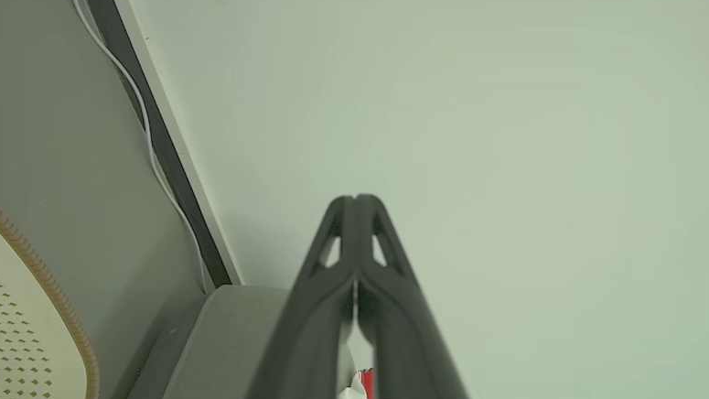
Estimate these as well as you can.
### If you stretched a string from the spot at (564, 217) straight to the spot at (61, 145), how long would it be? (Unit: cm) Return JSON.
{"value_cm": 69.0}

### Using depth, how far is the spot at (14, 257) from the spot at (198, 237)? (Unit: cm) Return JSON.
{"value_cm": 48.4}

### Tell me how far it is between the spot at (175, 91) and the spot at (461, 199). (Unit: cm) Return JSON.
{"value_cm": 45.3}

### Give me the depth of the spot at (14, 257). (Unit: cm) Return JSON.
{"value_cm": 33.0}

### What's the camera's distance to the spot at (61, 145)? (Unit: cm) Return JSON.
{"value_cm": 52.9}

### At what distance from the camera does the spot at (564, 217) appear? (Unit: cm) Return JSON.
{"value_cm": 67.4}

### Verify: the spot at (198, 237) has smaller depth from the camera than the spot at (436, 122). Return JSON.
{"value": false}

